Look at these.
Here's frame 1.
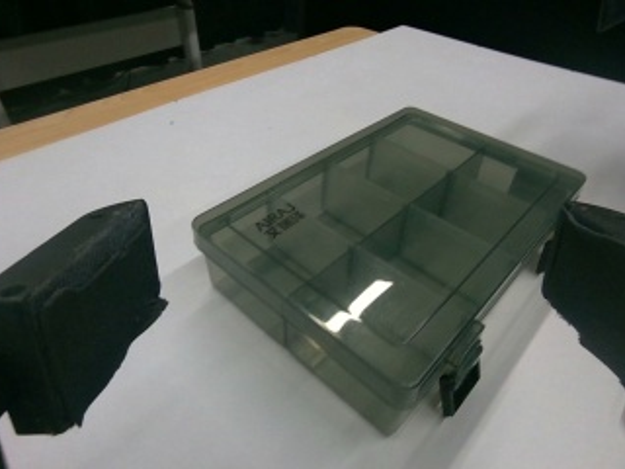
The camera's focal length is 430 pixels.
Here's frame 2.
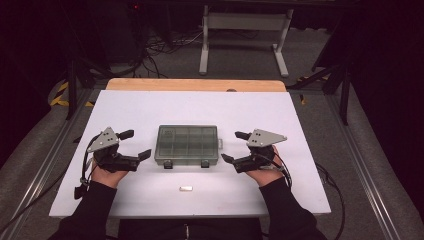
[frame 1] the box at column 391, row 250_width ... 14 centimeters
